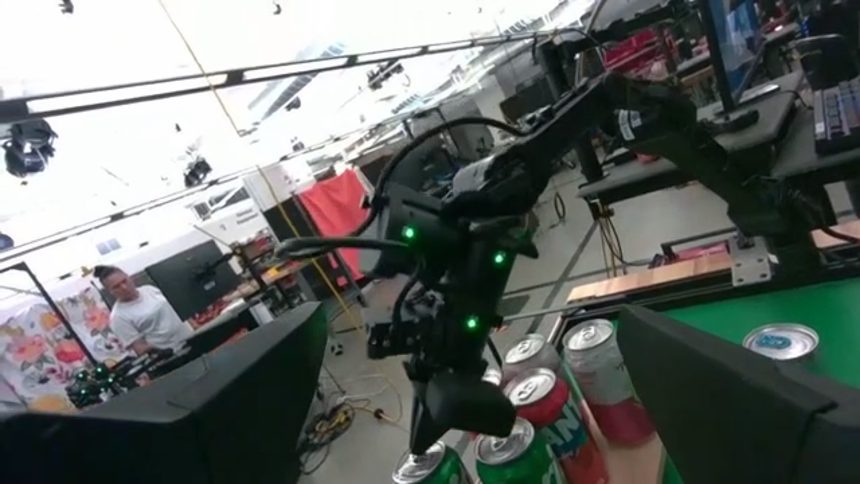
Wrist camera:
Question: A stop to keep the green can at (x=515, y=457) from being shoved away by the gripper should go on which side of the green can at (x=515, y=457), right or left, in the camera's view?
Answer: Right

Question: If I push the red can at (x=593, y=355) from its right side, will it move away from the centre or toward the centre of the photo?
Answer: Toward the centre

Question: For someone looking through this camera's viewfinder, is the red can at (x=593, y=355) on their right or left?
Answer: Right

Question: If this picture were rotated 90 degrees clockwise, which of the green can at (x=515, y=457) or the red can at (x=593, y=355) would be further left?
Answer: The green can

